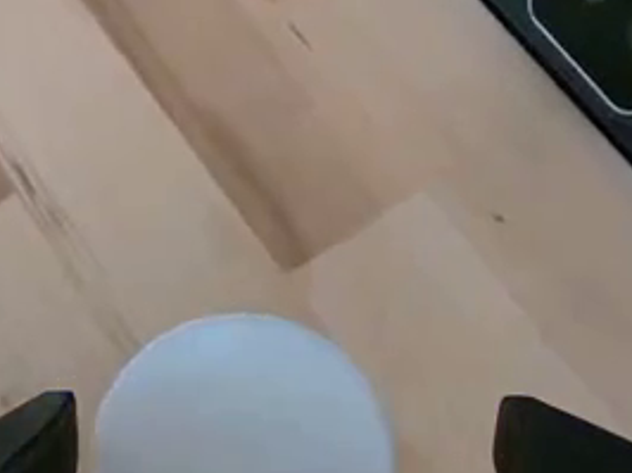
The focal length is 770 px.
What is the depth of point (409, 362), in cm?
18.4
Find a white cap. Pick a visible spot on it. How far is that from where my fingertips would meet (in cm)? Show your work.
Where the fingertips would meet: at (304, 433), depth: about 11.0 cm
White cap: at (245, 467), depth: about 10.9 cm
Forward = object depth - fingertip depth = 10.9 - 11.0 = -0.1 cm
Right of the fingertips: about -0.8 cm
Down from the fingertips: about 0.5 cm
Distance = sqrt(forward^2 + right^2 + down^2) = sqrt((-0.1)^2 + (-0.8)^2 + 0.5^2) = 0.9 cm
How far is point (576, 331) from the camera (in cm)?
18.7
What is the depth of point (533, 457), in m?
0.10
